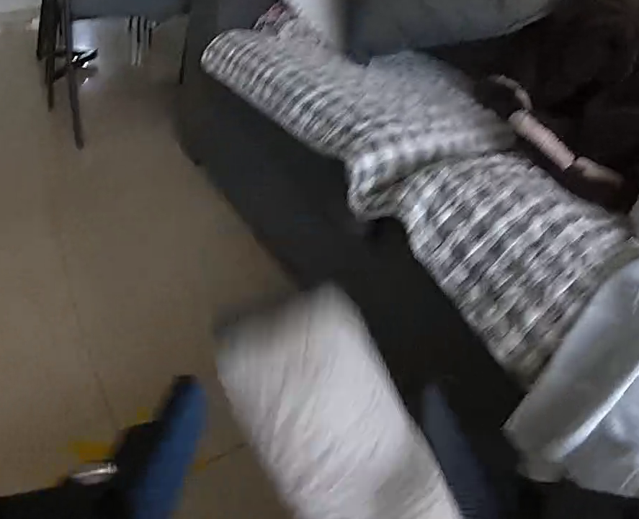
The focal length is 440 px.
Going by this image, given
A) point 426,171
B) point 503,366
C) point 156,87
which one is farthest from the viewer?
point 156,87

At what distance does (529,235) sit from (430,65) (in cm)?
54.8

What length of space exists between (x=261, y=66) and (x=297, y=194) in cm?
22.5

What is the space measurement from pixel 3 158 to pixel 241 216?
713 millimetres

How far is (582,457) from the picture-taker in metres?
0.28

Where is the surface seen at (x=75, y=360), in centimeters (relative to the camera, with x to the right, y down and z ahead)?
(-37.2, 15.1, 58.9)

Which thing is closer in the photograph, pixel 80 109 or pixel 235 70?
pixel 235 70

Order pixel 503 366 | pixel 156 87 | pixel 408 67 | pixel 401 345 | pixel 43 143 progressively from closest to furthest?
pixel 503 366
pixel 401 345
pixel 408 67
pixel 43 143
pixel 156 87

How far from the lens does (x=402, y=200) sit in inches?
18.76

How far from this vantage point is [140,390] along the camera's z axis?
23.07 inches

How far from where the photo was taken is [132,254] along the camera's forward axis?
31.30 inches

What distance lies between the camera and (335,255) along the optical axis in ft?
2.13

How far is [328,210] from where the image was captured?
0.62 meters

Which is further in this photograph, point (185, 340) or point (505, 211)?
point (185, 340)

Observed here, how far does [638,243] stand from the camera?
41.3cm

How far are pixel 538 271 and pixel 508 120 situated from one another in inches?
12.21

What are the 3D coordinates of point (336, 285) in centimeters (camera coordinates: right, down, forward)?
(2.6, 4.0, 68.1)

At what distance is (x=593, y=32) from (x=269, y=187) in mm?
641

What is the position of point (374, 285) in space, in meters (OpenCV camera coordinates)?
(0.074, 0.034, 0.590)

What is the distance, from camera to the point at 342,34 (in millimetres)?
747

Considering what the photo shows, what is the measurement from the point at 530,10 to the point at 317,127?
482mm

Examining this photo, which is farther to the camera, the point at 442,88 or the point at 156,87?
the point at 156,87

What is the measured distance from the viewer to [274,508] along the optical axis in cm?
50.6
